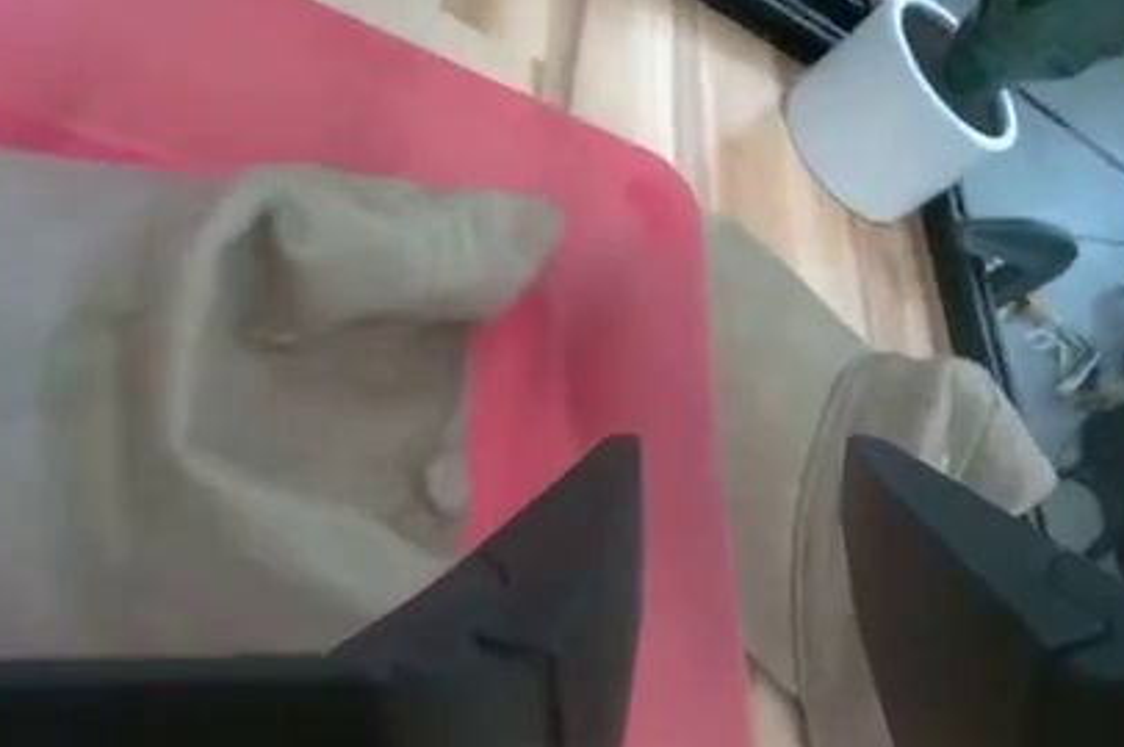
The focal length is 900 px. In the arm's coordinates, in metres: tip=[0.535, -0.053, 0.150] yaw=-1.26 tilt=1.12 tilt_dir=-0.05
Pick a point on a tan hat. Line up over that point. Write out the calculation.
Tan hat: at (209, 427)
Where the gripper would land: (313, 721)
Error right in the image ≈ -0.049 m
Error up in the image ≈ 0.040 m
Image right, in the arm's axes = (cos(yaw), sin(yaw)) = (cos(-1.26), sin(-1.26)) = (0.306, -0.952)
Image up, in the arm's axes = (-sin(yaw), cos(yaw)) = (0.952, 0.306)
Move = error right × image right + error up × image up = -0.049 × (0.306, -0.952) + 0.040 × (0.952, 0.306) = (0.023, 0.059) m
Goal = tip + move = (0.535, -0.053) + (0.023, 0.059) = (0.558, 0.006) m
Length of the move = √(0.023² + 0.059²) = 0.063 m
Already lined up (within 0.02 m)? 0.063 ≥ 0.02, so no
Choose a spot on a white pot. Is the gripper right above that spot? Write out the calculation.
White pot: at (898, 106)
Where the gripper would land: (313, 721)
Error right in the image ≈ 0.185 m
Error up in the image ≈ 0.287 m
Image right, in the arm's axes = (cos(yaw), sin(yaw)) = (cos(-1.26), sin(-1.26)) = (0.306, -0.952)
Image up, in the arm's axes = (-sin(yaw), cos(yaw)) = (0.952, 0.306)
Move = error right × image right + error up × image up = 0.185 × (0.306, -0.952) + 0.287 × (0.952, 0.306) = (0.330, -0.088) m
Goal = tip + move = (0.535, -0.053) + (0.330, -0.088) = (0.865, -0.141) m
Length of the move = √(0.330² + (-0.088)²) = 0.342 m
Lined up (within 0.02 m)? 0.342 ≥ 0.02, so no
